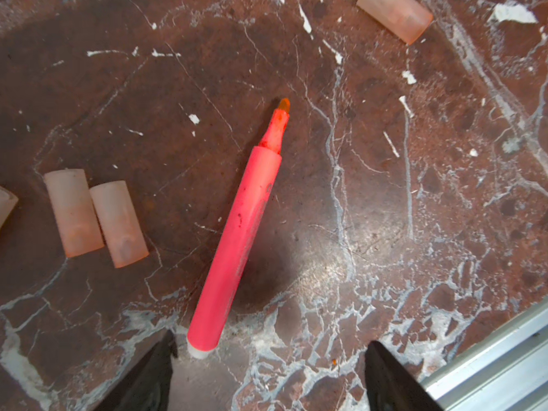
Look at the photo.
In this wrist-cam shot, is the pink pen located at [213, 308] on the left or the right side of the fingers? left
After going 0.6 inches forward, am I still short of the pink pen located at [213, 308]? yes
